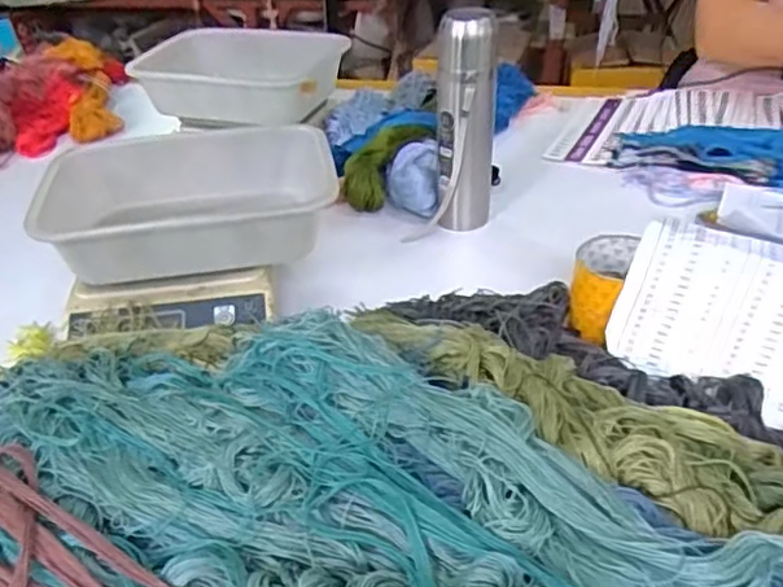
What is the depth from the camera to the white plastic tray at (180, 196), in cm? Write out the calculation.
Opposite edges: (25, 223), (337, 186)
Real span parallel to the image plane ~ 31.1 cm
Span in pixels = sqrt((337 - 25)**2 + (223 - 186)**2) = 314 px
Focal length ~ 730 px
Distance from the camera = focal length * real span / span in pixels = 730 * 31.1 / 314 = 72.3 cm
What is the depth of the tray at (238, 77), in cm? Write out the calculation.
Opposite edges: (125, 68), (340, 68)
Real span parallel to the image plane ~ 30.5 cm
Span in pixels = 340 - 125 = 215 px
Distance from the camera = focal length * real span / span in pixels = 730 * 30.5 / 215 = 103.6 cm
